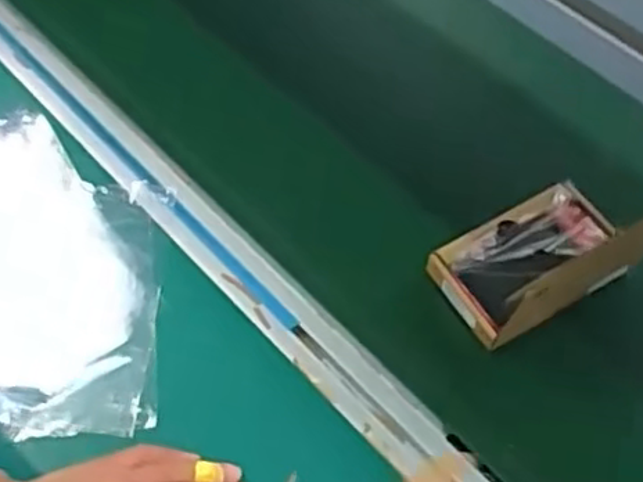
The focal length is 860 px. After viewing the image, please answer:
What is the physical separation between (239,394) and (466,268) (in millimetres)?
190

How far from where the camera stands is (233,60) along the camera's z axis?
2.819ft

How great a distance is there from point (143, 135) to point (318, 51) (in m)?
0.211

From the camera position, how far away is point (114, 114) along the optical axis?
0.744m

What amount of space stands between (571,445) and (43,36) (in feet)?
1.895

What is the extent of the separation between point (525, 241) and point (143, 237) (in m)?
0.293

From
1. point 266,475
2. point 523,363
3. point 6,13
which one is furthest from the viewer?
point 6,13

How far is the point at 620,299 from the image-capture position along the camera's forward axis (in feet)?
2.312

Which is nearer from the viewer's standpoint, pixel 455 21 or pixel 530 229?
pixel 530 229

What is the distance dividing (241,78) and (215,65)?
3.6 centimetres

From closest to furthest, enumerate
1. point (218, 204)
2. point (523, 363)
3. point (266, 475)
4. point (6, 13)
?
point (266, 475), point (523, 363), point (218, 204), point (6, 13)

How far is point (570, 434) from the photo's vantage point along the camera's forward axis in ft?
1.965

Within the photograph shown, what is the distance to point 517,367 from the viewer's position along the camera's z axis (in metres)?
0.628

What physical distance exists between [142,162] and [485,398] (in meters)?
0.336

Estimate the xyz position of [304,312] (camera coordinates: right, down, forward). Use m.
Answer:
(-0.013, 0.053, 0.646)

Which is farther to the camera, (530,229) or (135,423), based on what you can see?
(530,229)

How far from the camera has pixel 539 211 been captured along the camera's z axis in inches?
26.23

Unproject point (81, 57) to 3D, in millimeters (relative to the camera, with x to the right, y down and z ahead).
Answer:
(-223, -170, 784)

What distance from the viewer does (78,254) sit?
0.664 metres

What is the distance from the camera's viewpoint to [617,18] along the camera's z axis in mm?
277

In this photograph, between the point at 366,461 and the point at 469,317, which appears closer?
the point at 366,461

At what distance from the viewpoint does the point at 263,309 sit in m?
0.648

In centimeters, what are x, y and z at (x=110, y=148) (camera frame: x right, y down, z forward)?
(-18.0, -7.9, 72.4)
